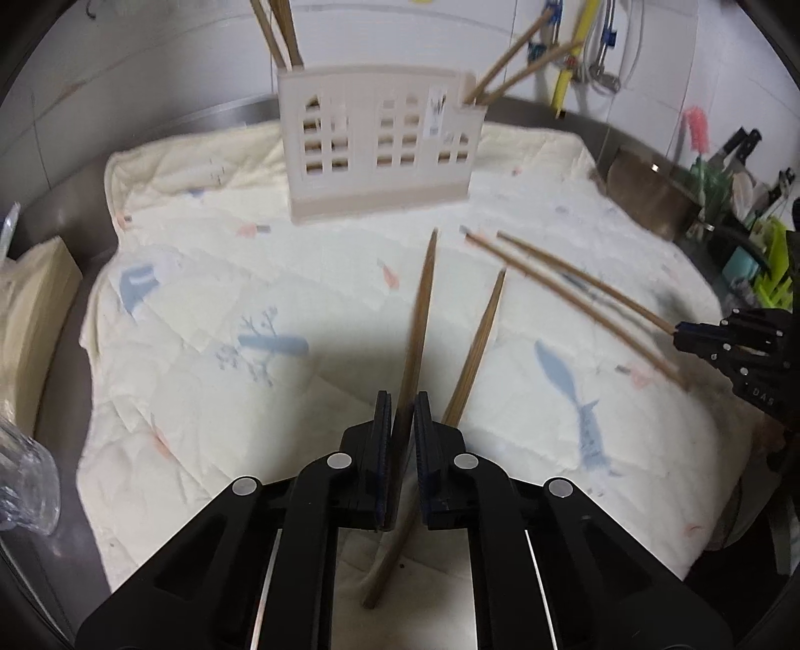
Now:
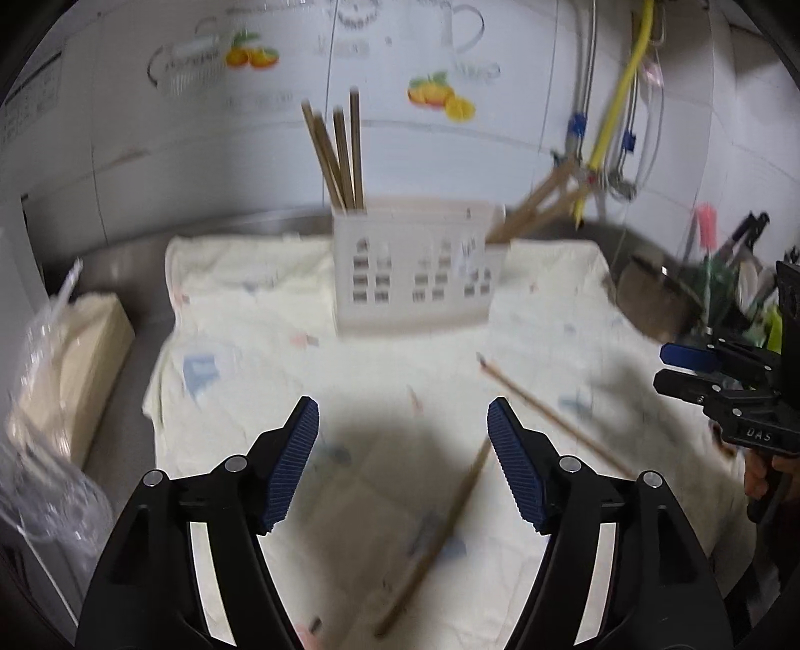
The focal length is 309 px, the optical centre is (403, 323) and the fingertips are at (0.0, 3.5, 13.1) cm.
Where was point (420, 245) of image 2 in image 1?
[381, 100]
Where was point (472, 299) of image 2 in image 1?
[448, 167]
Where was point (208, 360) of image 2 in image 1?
[146, 270]
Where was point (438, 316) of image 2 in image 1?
[411, 188]
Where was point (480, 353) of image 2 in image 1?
[464, 225]
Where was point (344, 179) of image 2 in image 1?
[287, 32]
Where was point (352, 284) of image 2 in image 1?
[304, 153]
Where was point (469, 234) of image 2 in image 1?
[438, 89]
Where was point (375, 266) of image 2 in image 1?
[329, 129]
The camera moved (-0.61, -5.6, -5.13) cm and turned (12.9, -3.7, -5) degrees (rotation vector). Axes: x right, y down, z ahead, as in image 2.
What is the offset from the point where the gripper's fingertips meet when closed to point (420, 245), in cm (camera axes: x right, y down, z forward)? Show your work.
Same point in image 1: (381, 100)
Lens distortion: too large to triangulate
Depth by eye ≈ 28.4 cm
Right of the camera ≈ 1.6 cm
Down from the camera ≈ -7.4 cm
Offset = (right, down, depth) − fingertips = (1.6, -7.4, 28.4) − (0.0, 3.5, 13.1) = (1.6, -10.9, 15.3) cm
Between the fingers? no
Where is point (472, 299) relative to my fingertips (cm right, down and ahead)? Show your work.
Same point in image 1: (448, 167)
Lens distortion: too large to triangulate
Depth by eye ≈ 35.1 cm
Right of the camera ≈ 8.1 cm
Down from the camera ≈ -2.7 cm
Offset = (right, down, depth) − fingertips = (8.1, -2.7, 35.1) − (0.0, 3.5, 13.1) = (8.1, -6.2, 22.0) cm
Between the fingers? no
